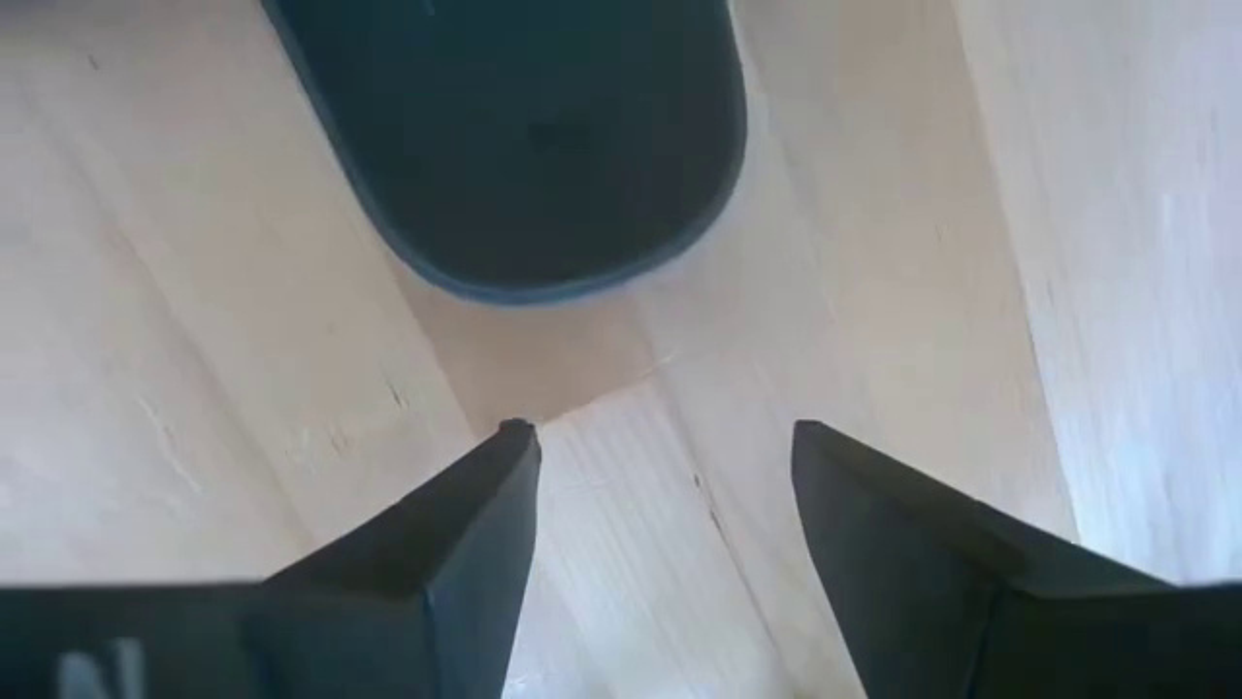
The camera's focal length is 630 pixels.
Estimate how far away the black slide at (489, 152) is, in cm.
13.8
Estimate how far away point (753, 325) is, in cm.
15.5
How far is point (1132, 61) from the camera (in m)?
0.149
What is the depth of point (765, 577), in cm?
17.3
